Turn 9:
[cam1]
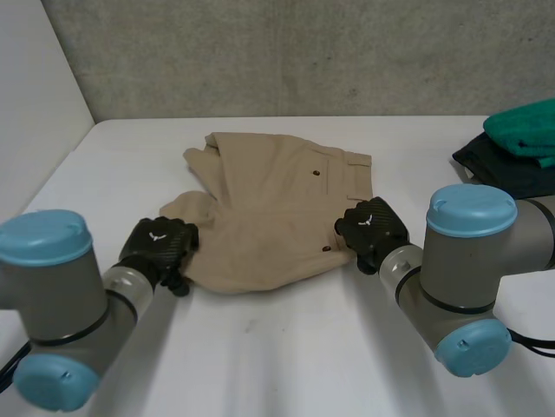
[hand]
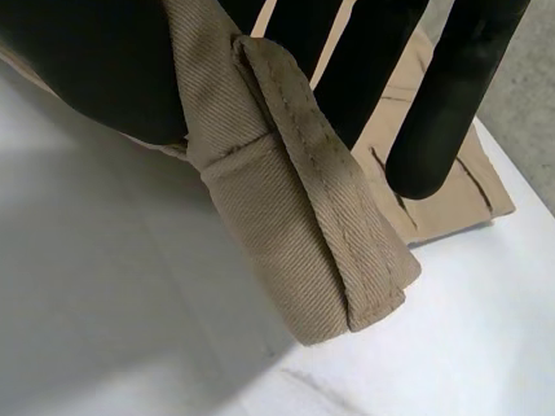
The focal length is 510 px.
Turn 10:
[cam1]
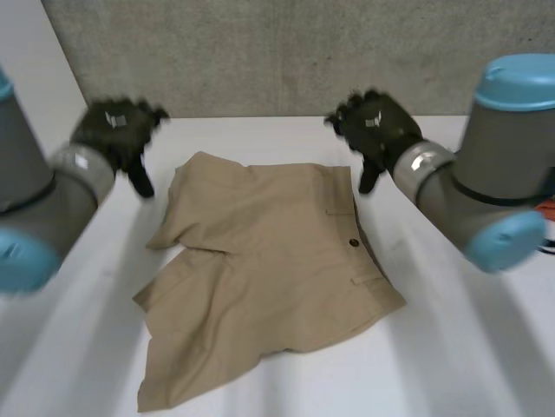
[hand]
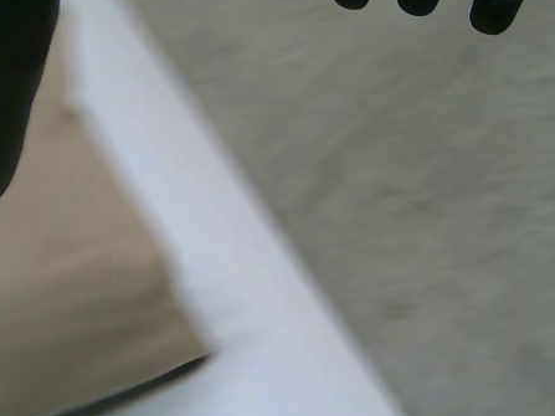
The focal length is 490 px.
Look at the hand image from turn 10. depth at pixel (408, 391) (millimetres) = 580
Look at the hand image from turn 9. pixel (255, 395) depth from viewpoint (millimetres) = 168
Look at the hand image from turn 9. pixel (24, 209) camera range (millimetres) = 150
